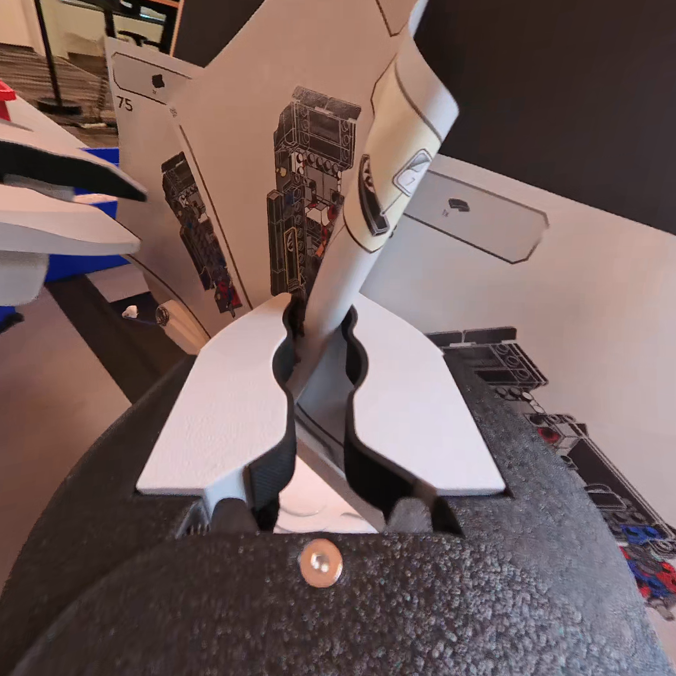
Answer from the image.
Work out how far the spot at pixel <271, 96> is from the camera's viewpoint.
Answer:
Around 140 mm.
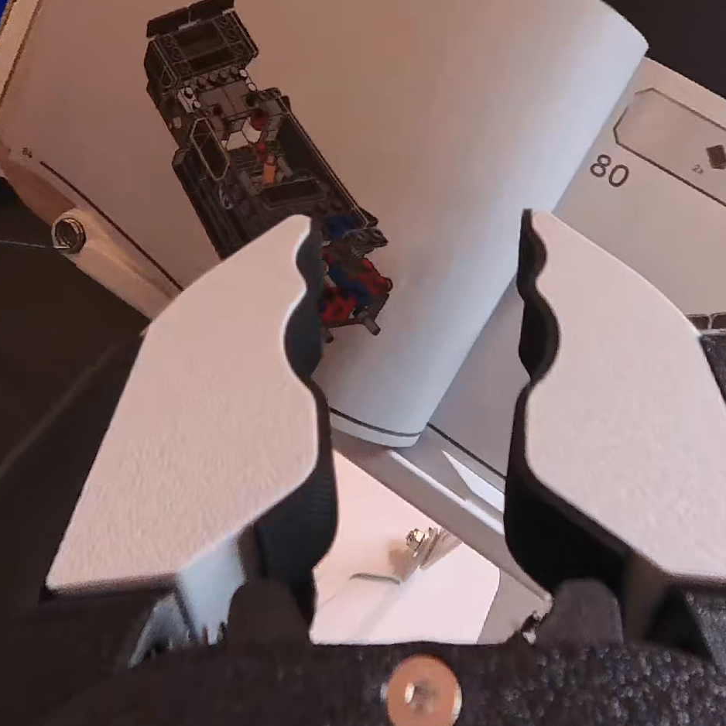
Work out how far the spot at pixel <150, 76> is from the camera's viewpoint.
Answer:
Around 179 mm.
